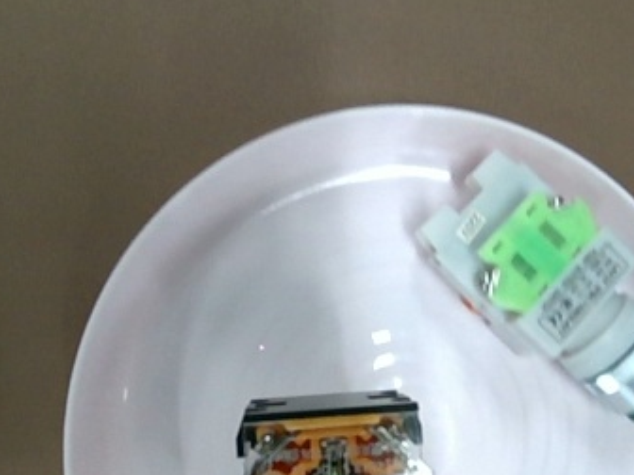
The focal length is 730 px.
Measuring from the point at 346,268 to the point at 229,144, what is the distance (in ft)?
0.16

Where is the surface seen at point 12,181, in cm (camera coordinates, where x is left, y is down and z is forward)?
(8.5, -1.5, 21.5)

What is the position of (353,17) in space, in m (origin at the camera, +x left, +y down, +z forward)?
(-0.012, -0.065, 0.225)

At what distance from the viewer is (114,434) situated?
19.8cm

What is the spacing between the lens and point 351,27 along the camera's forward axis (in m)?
0.23

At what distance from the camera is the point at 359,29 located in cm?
22.5

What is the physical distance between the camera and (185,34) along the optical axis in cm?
22.3

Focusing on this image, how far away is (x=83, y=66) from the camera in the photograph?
0.22 meters

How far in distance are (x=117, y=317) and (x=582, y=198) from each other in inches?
5.18

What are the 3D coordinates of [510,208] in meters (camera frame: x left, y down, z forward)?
(-0.053, -0.008, 0.196)

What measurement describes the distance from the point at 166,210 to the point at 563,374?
0.12m

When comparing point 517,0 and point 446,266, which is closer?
point 446,266

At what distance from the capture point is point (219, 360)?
207 millimetres

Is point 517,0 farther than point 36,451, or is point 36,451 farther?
point 517,0

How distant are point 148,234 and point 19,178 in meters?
0.05

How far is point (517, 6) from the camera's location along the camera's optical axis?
228 mm

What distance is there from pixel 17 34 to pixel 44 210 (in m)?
0.05

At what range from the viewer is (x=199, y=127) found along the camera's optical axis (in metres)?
0.22

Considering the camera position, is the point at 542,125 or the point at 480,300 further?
the point at 542,125

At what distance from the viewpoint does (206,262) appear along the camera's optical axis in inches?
8.18

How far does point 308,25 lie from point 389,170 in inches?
2.00
